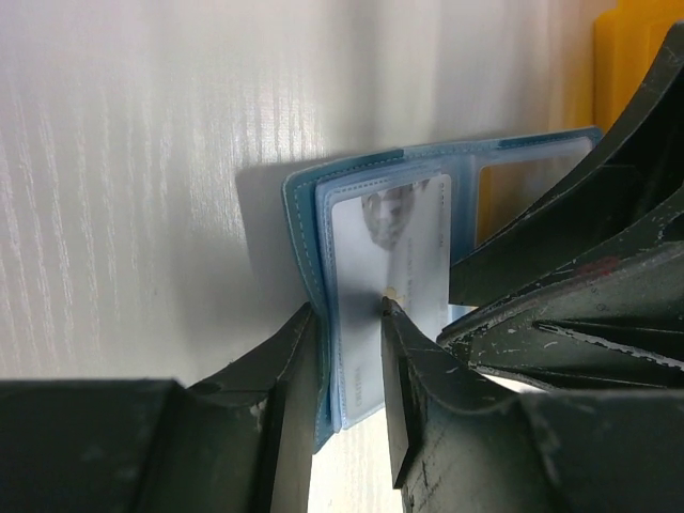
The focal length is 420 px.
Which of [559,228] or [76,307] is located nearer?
[76,307]

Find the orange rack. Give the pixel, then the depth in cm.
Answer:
(636, 53), 17.2 cm

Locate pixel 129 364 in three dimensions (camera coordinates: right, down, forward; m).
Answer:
(-0.063, 0.031, 0.120)

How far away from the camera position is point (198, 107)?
11.3cm

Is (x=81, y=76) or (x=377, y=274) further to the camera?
(x=377, y=274)

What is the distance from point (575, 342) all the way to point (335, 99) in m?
0.10

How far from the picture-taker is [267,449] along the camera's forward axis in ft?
0.20

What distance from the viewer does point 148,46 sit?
0.10m

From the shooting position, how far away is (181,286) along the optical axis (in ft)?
0.40

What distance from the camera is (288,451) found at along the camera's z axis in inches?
2.97

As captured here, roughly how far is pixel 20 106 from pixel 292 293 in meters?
0.09

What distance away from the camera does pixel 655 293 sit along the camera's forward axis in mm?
109

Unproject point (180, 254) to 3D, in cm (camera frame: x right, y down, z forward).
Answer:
(-4.8, -0.1, 12.0)

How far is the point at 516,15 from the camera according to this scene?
6.63 inches

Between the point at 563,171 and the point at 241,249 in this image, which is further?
the point at 563,171

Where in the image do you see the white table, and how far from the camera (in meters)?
[128,160], 0.107 meters

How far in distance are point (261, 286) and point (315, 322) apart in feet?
0.07

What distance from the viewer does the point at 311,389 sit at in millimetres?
113

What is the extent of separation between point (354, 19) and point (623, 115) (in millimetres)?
96

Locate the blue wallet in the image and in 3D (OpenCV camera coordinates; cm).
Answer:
(302, 203), at (-1.3, -1.6, 12.6)
